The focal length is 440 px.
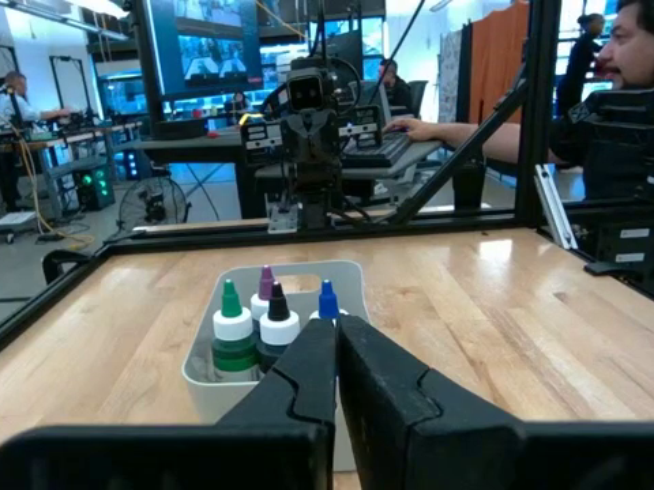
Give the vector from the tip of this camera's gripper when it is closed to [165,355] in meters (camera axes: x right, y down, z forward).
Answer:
(-0.171, 0.097, 0.340)

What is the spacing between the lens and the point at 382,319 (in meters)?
0.505

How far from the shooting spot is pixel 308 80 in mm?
579

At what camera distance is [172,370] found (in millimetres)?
423

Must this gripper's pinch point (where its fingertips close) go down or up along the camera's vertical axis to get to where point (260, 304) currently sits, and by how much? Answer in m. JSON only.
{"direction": "down", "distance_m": 0.024}

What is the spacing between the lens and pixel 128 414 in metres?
0.364

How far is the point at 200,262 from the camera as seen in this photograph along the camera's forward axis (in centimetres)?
71.0

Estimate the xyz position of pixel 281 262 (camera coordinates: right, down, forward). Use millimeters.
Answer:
(-73, 27, 692)

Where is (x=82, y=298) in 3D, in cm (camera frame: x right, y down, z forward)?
(-34.8, 7.7, 59.8)

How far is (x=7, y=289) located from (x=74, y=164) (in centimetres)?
215.1

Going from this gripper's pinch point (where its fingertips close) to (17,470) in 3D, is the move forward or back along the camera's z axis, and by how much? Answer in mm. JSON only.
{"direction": "back", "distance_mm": 76}

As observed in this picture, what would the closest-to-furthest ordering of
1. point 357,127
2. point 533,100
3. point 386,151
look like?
1. point 357,127
2. point 533,100
3. point 386,151

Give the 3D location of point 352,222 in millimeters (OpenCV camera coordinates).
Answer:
(43, -40, 797)

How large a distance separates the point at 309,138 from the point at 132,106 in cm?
524.1

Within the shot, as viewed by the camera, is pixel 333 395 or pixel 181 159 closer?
pixel 333 395

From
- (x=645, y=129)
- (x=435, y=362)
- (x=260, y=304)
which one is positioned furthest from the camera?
(x=645, y=129)

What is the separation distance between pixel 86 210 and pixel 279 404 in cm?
541.1

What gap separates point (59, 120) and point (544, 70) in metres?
5.018

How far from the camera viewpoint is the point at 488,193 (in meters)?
0.912

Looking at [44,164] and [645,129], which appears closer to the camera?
[645,129]

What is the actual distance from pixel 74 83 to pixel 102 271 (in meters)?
5.263

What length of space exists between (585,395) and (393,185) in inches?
32.42

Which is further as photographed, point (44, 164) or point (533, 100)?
point (44, 164)

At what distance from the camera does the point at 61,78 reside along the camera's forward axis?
478.5 centimetres

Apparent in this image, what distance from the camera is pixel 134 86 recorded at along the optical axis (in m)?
4.966

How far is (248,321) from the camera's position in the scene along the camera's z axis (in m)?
0.307

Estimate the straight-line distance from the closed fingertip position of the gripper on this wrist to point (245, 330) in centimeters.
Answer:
20.7
